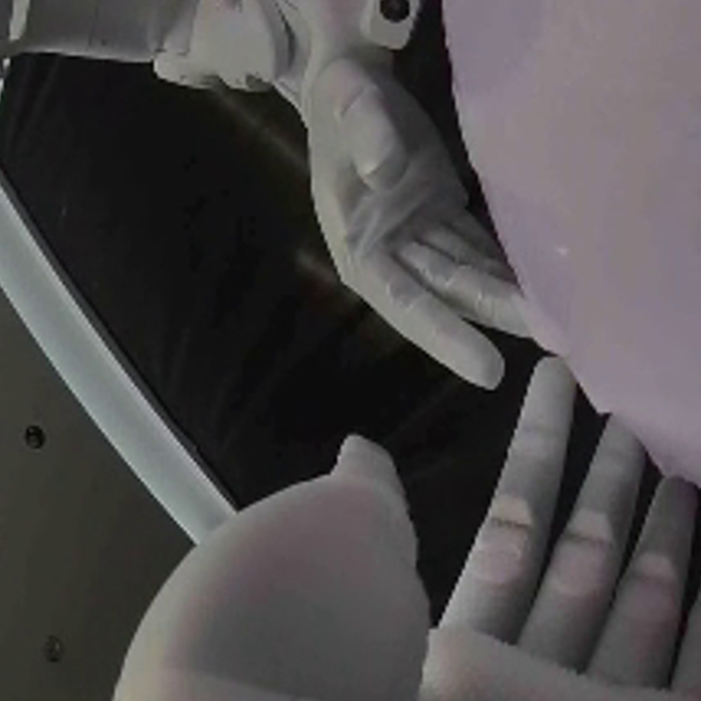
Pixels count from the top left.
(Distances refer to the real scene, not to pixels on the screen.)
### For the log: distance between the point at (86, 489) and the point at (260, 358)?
0.64 m

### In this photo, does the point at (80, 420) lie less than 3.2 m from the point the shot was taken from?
yes

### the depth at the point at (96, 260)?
1.28 m

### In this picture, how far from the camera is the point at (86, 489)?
1.23 m

